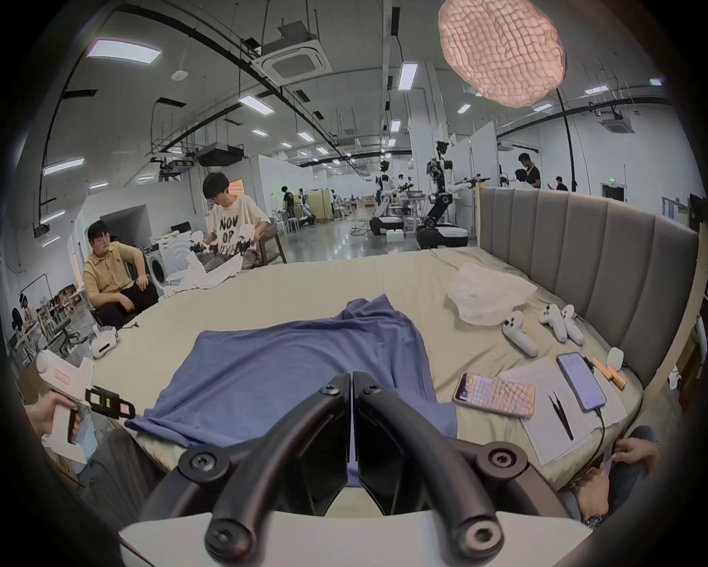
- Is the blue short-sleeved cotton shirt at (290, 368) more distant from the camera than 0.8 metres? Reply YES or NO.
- NO
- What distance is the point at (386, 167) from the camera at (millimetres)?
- Roughly 3832 millimetres
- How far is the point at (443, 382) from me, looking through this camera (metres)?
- Roughly 0.348 metres
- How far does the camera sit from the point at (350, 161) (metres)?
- Roughly 6.773 metres
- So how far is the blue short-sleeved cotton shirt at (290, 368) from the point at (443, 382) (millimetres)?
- Roughly 322 millimetres
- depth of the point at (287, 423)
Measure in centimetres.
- Roughly 6.0 centimetres
